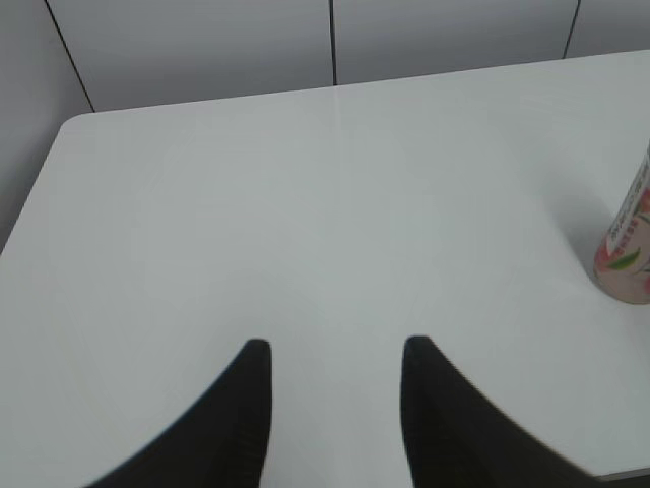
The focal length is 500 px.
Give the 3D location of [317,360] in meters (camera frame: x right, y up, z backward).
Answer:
(-0.006, -0.109, -0.408)

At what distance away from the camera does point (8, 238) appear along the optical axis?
58.8 centimetres

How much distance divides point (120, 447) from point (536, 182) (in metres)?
0.471

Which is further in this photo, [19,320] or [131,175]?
[131,175]

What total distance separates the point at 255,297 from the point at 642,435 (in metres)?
0.316

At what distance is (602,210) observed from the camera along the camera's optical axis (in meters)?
0.513

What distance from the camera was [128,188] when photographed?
0.587 metres

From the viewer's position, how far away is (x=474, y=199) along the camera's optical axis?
53.5 cm

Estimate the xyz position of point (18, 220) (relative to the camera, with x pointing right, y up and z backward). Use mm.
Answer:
(-340, 8, -560)

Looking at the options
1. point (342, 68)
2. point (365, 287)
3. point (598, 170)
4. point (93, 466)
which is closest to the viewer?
point (93, 466)

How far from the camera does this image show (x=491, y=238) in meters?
0.494

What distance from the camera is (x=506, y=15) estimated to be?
2.573 feet

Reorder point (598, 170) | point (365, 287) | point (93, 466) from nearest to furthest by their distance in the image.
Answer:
point (93, 466), point (365, 287), point (598, 170)

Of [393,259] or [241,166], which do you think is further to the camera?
[241,166]

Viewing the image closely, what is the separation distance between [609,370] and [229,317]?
0.311 m

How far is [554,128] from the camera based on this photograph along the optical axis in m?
0.622

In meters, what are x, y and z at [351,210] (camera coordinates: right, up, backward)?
(0.029, 0.017, -0.535)

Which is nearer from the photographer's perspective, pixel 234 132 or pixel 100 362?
pixel 100 362

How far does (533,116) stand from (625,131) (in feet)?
0.343

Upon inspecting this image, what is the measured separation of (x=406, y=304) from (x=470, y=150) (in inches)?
9.64

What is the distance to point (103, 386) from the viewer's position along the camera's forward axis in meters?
0.405

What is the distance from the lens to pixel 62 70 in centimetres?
73.0

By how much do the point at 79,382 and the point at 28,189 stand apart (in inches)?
13.11
